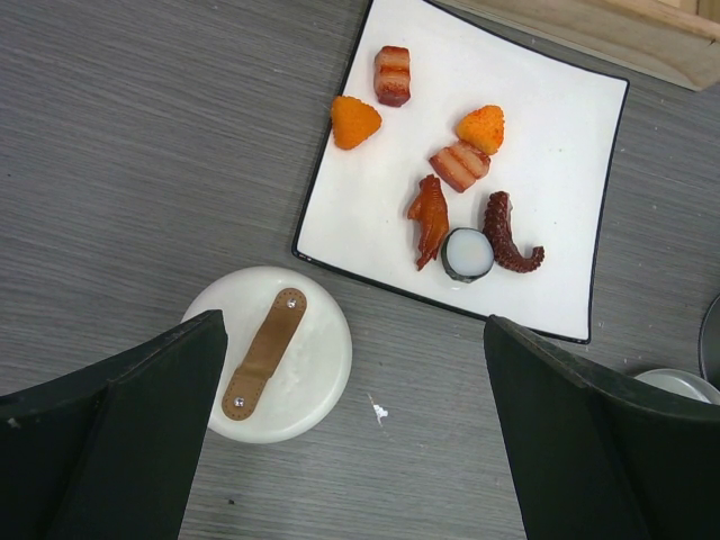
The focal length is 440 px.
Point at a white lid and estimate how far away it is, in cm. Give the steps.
Position in the image: (269, 352)
Edge pixels: (252, 267), (293, 437)
Span in the image = sqrt((293 - 252)**2 + (437 - 267)**2) = 175 px
Real span ~ 10.4 cm
Depth = focal length * real span / span in the image = 440 * 10.4 / 175 = 26.1 cm
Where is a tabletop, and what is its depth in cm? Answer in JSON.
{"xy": [135, 135], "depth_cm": 28.5}
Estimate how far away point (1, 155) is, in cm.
26.7
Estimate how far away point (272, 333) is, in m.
0.248
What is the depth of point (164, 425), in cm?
10.2
